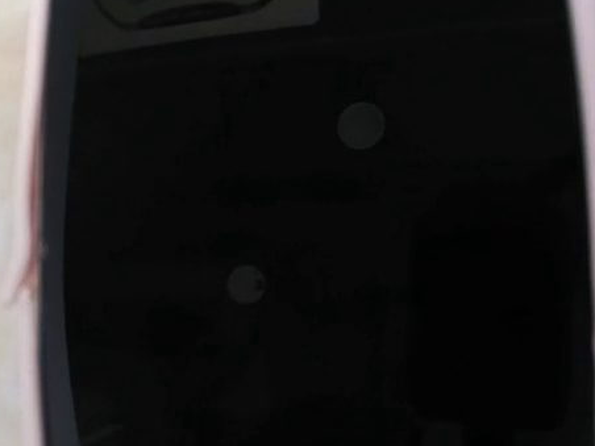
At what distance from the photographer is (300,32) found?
4.83 inches

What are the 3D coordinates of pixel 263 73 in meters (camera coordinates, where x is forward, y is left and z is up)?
(0.124, 0.006, 0.028)

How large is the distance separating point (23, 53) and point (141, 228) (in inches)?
2.06

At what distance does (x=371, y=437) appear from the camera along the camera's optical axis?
0.349 ft

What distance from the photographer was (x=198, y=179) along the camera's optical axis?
0.408ft

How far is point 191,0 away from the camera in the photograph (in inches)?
5.19

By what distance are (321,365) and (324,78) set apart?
0.166 ft

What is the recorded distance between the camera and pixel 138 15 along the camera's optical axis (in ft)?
0.443

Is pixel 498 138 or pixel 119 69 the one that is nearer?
pixel 498 138

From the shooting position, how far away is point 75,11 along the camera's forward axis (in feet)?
0.460

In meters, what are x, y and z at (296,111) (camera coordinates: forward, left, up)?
(0.120, 0.000, 0.020)

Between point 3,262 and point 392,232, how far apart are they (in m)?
0.081

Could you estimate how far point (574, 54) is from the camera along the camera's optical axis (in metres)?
0.105

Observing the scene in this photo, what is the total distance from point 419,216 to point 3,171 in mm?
89

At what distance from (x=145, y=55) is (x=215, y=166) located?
30mm

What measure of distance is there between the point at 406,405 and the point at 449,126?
0.152 feet

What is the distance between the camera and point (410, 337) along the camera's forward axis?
107 millimetres

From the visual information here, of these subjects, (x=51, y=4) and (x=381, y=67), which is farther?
(x=51, y=4)

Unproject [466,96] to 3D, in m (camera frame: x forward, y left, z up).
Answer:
(0.110, -0.028, 0.021)

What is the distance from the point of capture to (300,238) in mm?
117
